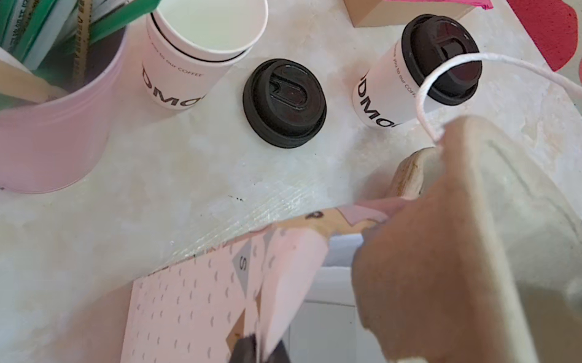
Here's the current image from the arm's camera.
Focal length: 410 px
**Question:** Where along the depth axis is the spot at pixel [194, 164], counting from the camera? Reply in plain English.
**Answer:** The distance between the lens and the spot at pixel [194, 164] is 0.377 m.

**Question:** Where along the depth axis is the spot at pixel [93, 18], counting from the camera? Reply in plain English.
**Answer:** The distance between the lens and the spot at pixel [93, 18] is 0.224 m.

**Question:** Where along the depth axis is the spot at pixel [166, 133], counting from the camera? Reply in plain English.
**Answer:** The distance between the lens and the spot at pixel [166, 133] is 0.371 m.

**Question:** Where along the depth axis is the spot at pixel [159, 236], counting from the camera? Reply in plain English.
**Answer:** The distance between the lens and the spot at pixel [159, 236] is 0.349 m.

**Question:** Where along the depth axis is the spot at pixel [259, 5], counting from the camera? Reply in plain English.
**Answer:** The distance between the lens and the spot at pixel [259, 5] is 0.299 m.

**Question:** Where along the depth axis is the spot at pixel [539, 17], counting from the camera? Reply in plain English.
**Answer:** The distance between the lens and the spot at pixel [539, 17] is 0.727 m.

